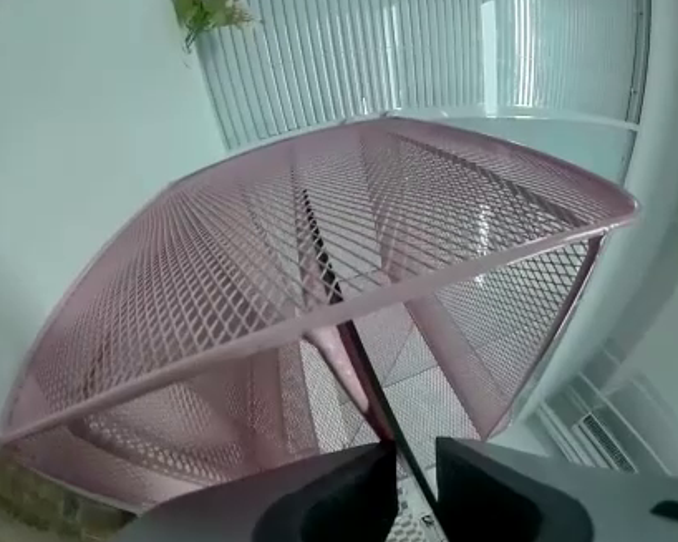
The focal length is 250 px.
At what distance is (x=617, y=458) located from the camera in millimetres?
1114

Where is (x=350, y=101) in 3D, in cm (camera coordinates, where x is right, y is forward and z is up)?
(0.8, 53.9, 38.6)

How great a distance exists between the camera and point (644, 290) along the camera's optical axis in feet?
3.610

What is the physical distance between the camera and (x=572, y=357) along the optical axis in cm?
145.1

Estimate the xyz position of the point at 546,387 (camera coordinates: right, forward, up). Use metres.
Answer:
(1.958, 1.687, -1.098)

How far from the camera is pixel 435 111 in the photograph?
553 mm

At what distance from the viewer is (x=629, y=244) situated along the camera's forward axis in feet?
2.723

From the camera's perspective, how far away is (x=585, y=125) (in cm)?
54.3

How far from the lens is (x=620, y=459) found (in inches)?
42.07

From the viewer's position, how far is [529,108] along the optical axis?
1.761ft

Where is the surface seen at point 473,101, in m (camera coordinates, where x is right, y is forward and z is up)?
(0.314, 0.538, 0.457)

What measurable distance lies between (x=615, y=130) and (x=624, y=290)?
4.339ft

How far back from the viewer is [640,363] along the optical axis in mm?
1099

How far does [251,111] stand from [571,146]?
96.5 centimetres

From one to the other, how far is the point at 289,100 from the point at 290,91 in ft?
0.060
